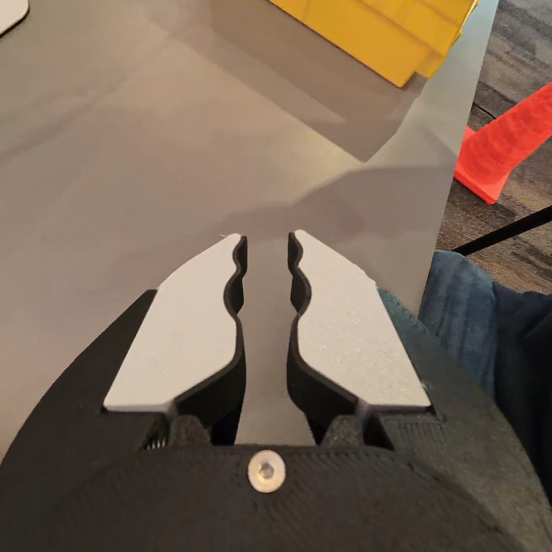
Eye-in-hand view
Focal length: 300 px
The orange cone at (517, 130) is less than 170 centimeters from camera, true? Yes.
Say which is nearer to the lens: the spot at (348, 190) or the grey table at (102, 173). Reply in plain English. From the camera's viewpoint, the closer of the spot at (348, 190) and the grey table at (102, 173) is the grey table at (102, 173).
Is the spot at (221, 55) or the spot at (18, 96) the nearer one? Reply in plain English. Of the spot at (221, 55) and the spot at (18, 96), nearest the camera position is the spot at (18, 96).
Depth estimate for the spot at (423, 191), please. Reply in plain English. Looking through the camera, the spot at (423, 191) is about 29.9 centimeters away.
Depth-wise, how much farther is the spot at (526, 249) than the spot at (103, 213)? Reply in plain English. In this image, the spot at (526, 249) is behind the spot at (103, 213) by roughly 110.0 centimeters.
